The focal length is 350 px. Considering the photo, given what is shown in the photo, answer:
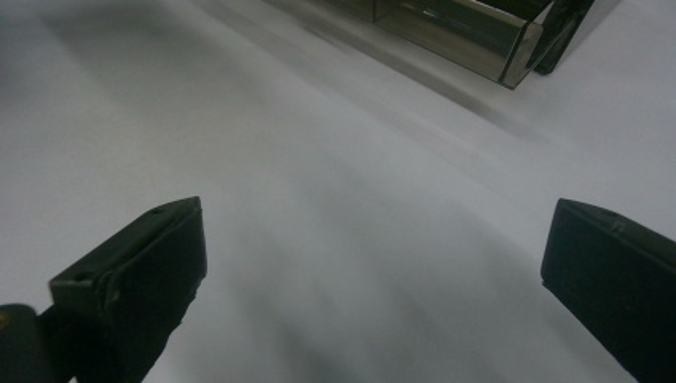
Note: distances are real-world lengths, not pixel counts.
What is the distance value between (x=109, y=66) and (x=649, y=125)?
0.310 m

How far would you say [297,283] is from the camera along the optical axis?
0.445 ft

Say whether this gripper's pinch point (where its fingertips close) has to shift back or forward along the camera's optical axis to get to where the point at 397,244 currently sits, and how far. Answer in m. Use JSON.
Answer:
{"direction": "forward", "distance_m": 0.032}

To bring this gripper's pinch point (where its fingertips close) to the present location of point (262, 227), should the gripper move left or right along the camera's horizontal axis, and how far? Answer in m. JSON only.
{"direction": "left", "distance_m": 0.041}

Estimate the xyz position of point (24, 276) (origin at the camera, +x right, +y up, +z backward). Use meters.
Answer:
(-0.124, -0.034, -0.136)

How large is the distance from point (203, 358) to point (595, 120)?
219 mm

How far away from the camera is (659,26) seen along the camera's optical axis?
0.768ft

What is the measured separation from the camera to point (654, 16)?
0.240 metres

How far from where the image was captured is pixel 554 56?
0.195 m

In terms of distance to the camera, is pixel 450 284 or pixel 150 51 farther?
pixel 150 51

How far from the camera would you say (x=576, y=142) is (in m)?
0.177

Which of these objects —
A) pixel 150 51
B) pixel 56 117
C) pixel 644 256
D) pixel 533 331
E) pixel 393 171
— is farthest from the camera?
pixel 150 51

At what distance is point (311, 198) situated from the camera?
0.157 metres

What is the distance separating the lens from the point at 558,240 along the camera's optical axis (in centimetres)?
7.7

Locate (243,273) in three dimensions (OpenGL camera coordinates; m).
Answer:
(-0.037, -0.033, -0.138)

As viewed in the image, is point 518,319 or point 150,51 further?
point 150,51

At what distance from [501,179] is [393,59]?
0.330 ft

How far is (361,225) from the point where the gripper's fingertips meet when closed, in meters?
0.038

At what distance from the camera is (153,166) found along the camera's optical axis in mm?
168

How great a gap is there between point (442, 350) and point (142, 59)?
9.01 inches

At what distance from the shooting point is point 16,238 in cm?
14.6

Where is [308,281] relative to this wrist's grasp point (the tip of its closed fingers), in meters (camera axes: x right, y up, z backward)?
(-0.020, -0.029, -0.024)

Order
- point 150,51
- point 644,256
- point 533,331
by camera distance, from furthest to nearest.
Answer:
point 150,51, point 533,331, point 644,256

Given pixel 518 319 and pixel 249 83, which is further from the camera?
pixel 249 83

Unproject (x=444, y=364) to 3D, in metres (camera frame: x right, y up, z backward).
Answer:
(0.037, -0.060, -0.119)

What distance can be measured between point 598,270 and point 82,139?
0.712 ft

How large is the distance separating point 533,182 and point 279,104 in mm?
135
